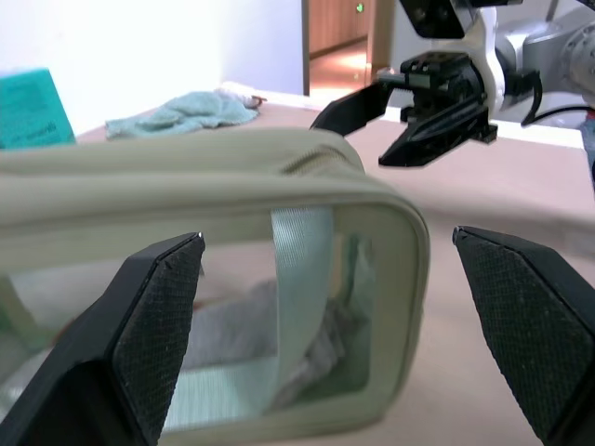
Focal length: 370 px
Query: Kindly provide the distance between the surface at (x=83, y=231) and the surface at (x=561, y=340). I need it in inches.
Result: 6
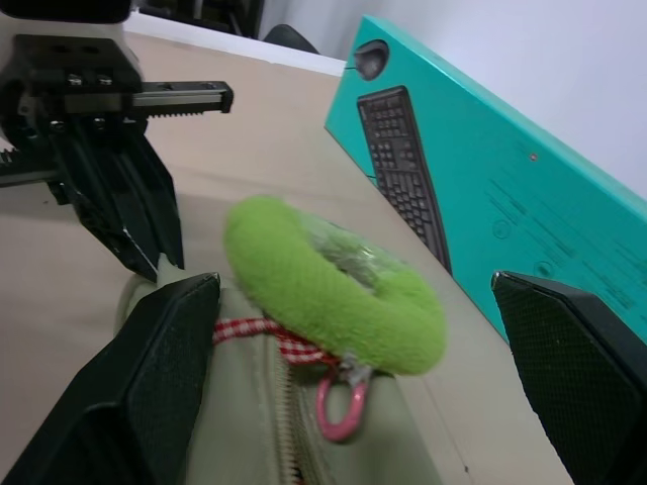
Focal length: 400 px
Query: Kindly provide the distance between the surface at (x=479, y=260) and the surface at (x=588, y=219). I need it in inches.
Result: 4
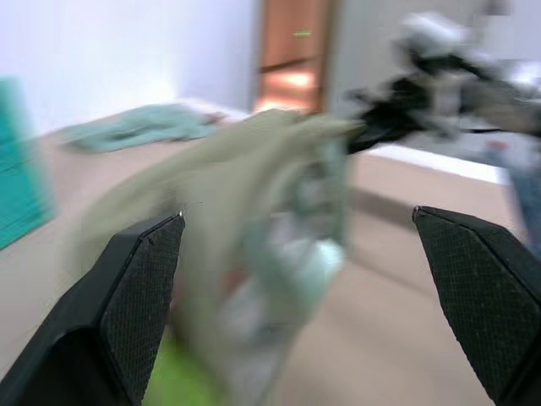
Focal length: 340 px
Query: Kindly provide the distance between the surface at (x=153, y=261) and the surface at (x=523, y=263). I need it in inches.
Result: 3
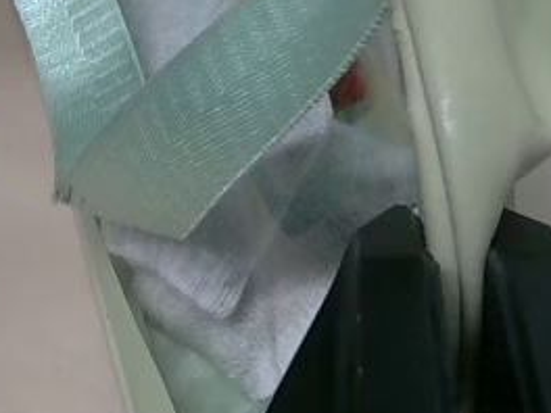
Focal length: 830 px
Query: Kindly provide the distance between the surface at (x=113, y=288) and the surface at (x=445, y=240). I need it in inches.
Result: 6
